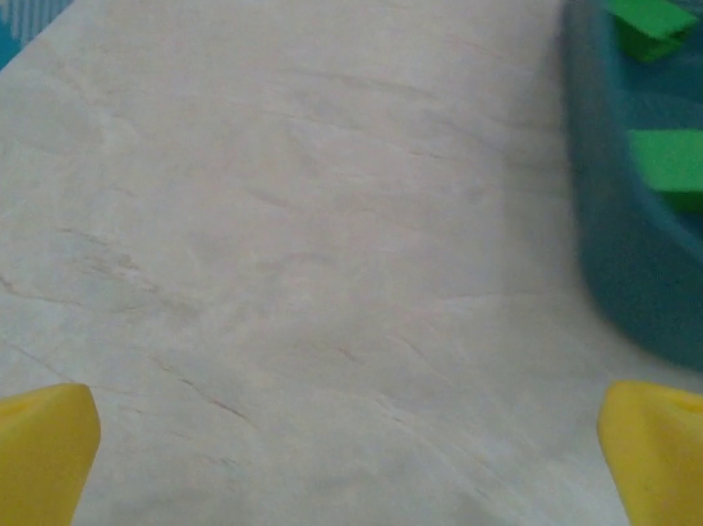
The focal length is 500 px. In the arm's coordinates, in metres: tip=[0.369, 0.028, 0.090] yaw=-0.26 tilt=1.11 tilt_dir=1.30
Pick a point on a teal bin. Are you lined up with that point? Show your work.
Teal bin: pixel (672, 276)
Spot straight below the gripper: (342, 485)
Gap right in the picture ≈ 0.087 m
Gap up in the picture ≈ 0.041 m
Picture right, in the arm's axes = (cos(yaw), sin(yaw)) = (cos(-0.26), sin(-0.26)) = (0.966, -0.257)
Picture up, in the arm's axes = (-sin(yaw), cos(yaw)) = (0.257, 0.966)
Move = gap right × picture right + gap up × picture up = 0.087 × (0.966, -0.257) + 0.041 × (0.257, 0.966) = (0.095, 0.017) m
Target = tip + move = (0.369, 0.028) + (0.095, 0.017) = (0.464, 0.045) m
Length of the move = √(0.095² + 0.017²) = 0.097 m
Lined up (within 0.02 m)? 0.097 ≥ 0.02, so no
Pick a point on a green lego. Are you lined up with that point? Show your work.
Green lego: pixel (652, 27)
Spot straight below the gripper: (342, 485)
Gap right in the picture ≈ 0.154 m
Gap up in the picture ≈ 0.198 m
Picture right, in the arm's axes = (cos(yaw), sin(yaw)) = (cos(-0.26), sin(-0.26)) = (0.966, -0.257)
Picture up, in the arm's axes = (-sin(yaw), cos(yaw)) = (0.257, 0.966)
Move = gap right × picture right + gap up × picture up = 0.154 × (0.966, -0.257) + 0.198 × (0.257, 0.966) = (0.200, 0.152) m
Target = tip + move = (0.369, 0.028) + (0.200, 0.152) = (0.569, 0.180) m
Length of the move = √(0.200² + 0.152²) = 0.251 m
Lined up (within 0.02 m)? 0.251 ≥ 0.02, so no
